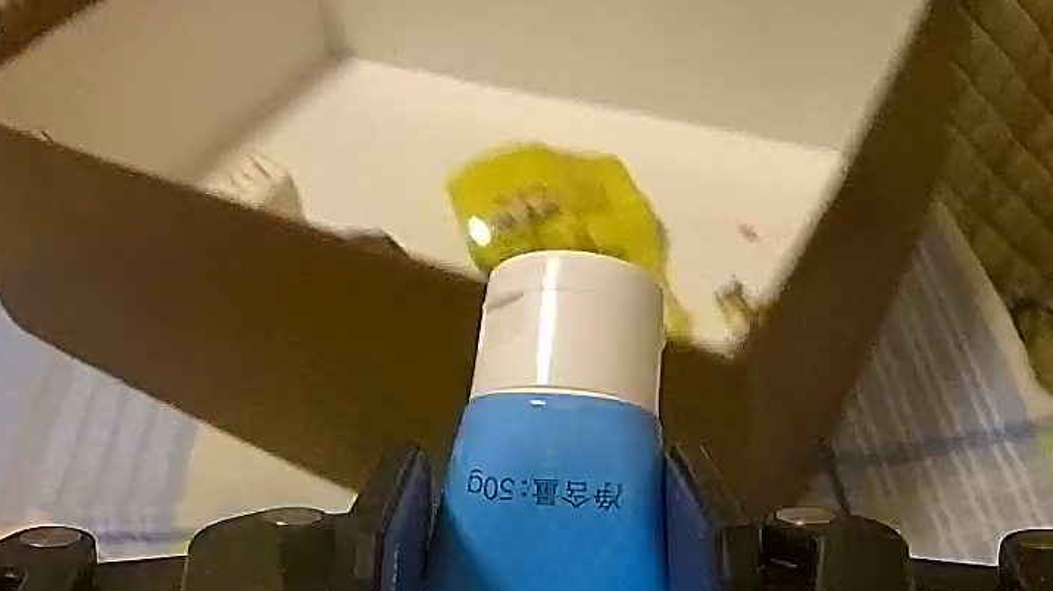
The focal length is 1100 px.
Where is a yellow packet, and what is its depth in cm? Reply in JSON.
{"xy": [549, 197], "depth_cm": 43.2}
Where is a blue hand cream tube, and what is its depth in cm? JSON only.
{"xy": [549, 513], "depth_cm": 12.4}
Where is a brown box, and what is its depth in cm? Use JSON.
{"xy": [402, 352], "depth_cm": 28.9}
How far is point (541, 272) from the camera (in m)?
0.145
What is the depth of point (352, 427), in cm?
33.0
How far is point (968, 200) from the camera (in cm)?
75.6
